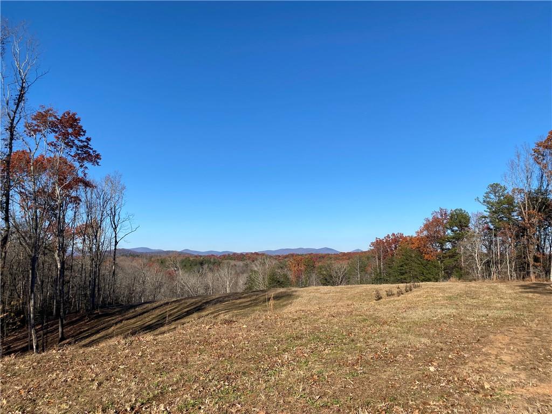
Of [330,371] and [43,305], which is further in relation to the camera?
[43,305]

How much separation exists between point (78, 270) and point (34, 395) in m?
25.6

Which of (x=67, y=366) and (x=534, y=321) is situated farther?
(x=534, y=321)

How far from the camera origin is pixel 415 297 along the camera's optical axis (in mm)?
15391

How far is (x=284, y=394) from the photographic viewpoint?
5.32 metres

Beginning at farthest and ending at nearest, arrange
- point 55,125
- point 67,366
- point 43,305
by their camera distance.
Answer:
point 43,305 > point 55,125 > point 67,366

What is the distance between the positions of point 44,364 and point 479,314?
14.4 m

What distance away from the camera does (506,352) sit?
22.4 feet

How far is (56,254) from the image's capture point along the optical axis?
13.7m

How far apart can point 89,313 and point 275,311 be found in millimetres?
13845

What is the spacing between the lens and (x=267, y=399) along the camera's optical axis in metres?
5.18

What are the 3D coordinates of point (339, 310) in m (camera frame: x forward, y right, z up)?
(13.68, 2.99, -4.90)

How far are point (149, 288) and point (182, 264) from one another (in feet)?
89.9

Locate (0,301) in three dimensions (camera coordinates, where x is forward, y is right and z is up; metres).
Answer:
(10.46, -9.93, -3.41)

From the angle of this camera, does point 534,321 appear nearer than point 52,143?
Yes

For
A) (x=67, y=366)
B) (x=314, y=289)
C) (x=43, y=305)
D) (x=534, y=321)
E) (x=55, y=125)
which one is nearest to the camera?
(x=67, y=366)

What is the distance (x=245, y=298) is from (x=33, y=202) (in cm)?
1351

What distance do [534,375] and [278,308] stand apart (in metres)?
12.4

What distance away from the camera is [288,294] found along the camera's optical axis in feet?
67.9

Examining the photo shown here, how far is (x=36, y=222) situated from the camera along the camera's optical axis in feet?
37.7

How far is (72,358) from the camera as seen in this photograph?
8.51m

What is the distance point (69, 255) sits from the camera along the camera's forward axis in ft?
66.0

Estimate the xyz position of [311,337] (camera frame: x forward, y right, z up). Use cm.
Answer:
(914, 113, -412)
